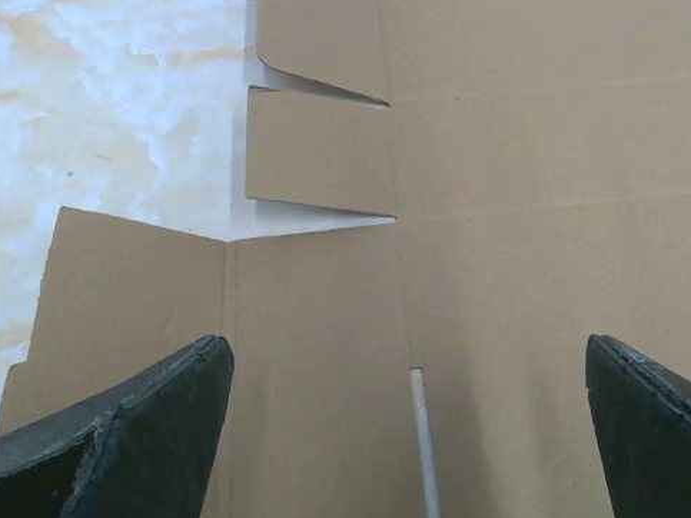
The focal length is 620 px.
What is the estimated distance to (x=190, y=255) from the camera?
0.787ft

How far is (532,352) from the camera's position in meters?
0.21

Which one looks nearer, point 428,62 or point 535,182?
point 535,182

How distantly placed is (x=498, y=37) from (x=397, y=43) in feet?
0.16

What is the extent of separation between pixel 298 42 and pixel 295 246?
0.350 feet

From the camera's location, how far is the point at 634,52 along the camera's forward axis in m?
0.28

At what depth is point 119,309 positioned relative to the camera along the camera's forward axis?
0.22 m

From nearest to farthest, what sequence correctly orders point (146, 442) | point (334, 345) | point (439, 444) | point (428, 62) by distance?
point (146, 442)
point (439, 444)
point (334, 345)
point (428, 62)

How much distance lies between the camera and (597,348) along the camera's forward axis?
0.14 m

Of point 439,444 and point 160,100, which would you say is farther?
point 160,100

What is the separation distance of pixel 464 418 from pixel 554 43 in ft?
0.61

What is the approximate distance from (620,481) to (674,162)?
0.17 meters

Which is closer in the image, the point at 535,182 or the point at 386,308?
the point at 386,308

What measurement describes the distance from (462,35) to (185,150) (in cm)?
14.0

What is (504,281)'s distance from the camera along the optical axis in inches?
8.79

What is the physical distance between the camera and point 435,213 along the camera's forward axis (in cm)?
24.2

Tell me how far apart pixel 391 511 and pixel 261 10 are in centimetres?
22.8

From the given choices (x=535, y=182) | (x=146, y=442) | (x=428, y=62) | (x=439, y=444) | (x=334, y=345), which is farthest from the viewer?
(x=428, y=62)

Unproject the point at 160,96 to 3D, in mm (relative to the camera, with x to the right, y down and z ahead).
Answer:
(-84, -74, 293)

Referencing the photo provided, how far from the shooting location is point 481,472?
0.19 m

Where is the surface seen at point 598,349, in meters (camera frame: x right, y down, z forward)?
(0.057, 0.021, 0.135)

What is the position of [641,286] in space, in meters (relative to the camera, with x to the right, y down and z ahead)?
(0.108, 0.010, 0.216)

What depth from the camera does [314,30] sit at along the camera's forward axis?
0.30 m
